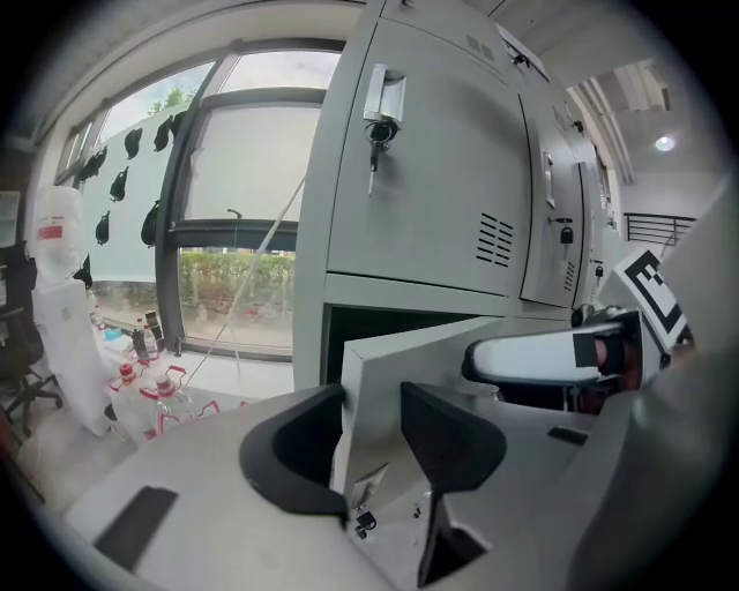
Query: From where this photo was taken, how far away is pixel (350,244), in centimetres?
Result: around 15.9 cm
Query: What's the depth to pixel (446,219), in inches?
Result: around 6.9 in
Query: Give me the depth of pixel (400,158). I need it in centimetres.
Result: around 14.9 cm
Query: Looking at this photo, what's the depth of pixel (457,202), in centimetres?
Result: around 17.2 cm
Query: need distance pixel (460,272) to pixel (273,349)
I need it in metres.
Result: around 0.976 m
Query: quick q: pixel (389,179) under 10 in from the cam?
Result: yes
